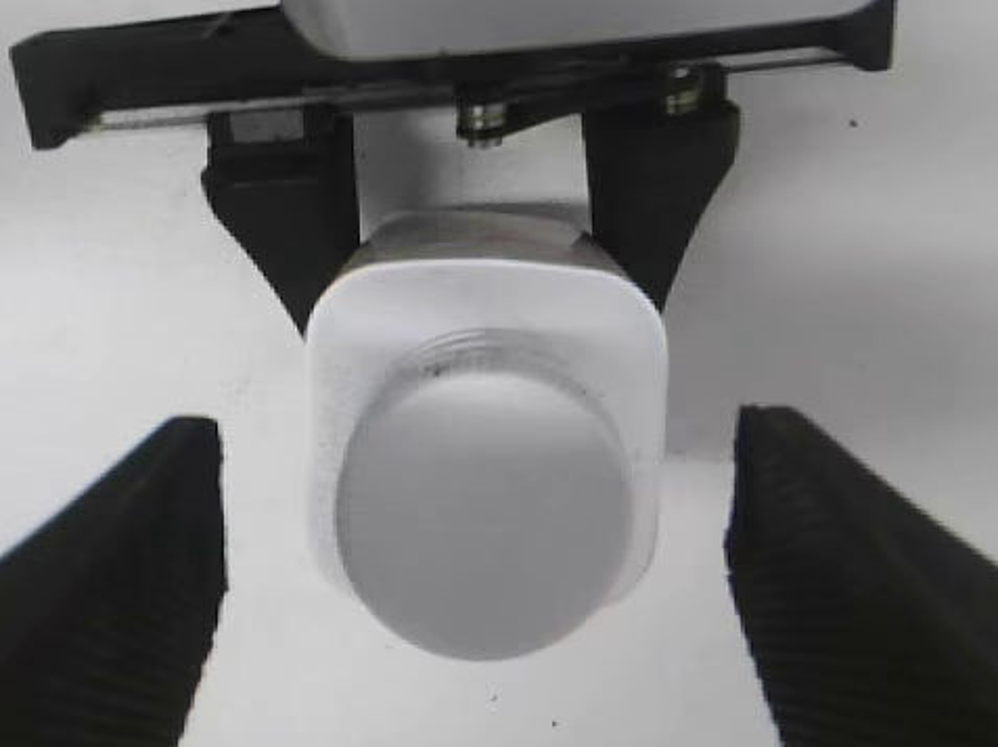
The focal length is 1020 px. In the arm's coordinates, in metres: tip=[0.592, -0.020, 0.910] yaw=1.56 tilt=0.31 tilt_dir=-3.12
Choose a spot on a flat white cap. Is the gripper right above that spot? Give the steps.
Flat white cap: at (480, 515)
Spot straight below the gripper: (479, 475)
Offset right in the image ≈ 0.000 m
Offset up in the image ≈ -0.005 m
Image right, in the arm's axes = (cos(yaw), sin(yaw)) = (cos(1.56), sin(1.56)) = (0.011, 1.000)
Image up, in the arm's axes = (-sin(yaw), cos(yaw)) = (-1.000, 0.011)
Move = offset right × image right + offset up × image up = 0.000 × (0.011, 1.000) + (-0.005) × (-1.000, 0.011) = (0.005, 0.000) m
Target = tip + move = (0.592, -0.020) + (0.005, 0.000) = (0.597, -0.020) m
Length of the move = √(0.005² + 0.000²) = 0.005 m
Lined up (within 0.02 m)? 0.005 < 0.02, so yes
